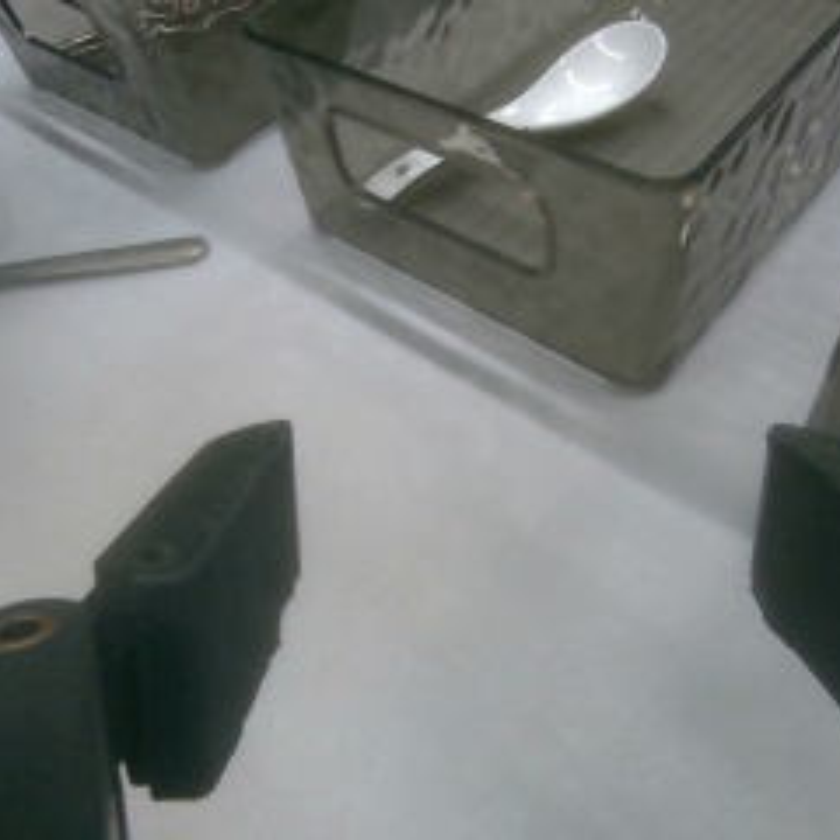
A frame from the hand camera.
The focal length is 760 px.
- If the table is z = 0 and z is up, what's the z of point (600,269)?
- Its height is 4.5cm.
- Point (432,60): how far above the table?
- It's 2.6cm up.
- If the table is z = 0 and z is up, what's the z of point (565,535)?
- Its height is 0.0cm.
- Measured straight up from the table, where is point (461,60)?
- It's 1.7cm up.
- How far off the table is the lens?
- The camera is at 18.5cm.
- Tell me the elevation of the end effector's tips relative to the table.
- I'd estimate 8.9cm.
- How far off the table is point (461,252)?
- Its height is 2.8cm.
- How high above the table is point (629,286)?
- It's 4.3cm up.
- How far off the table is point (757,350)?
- It's 0.0cm up.
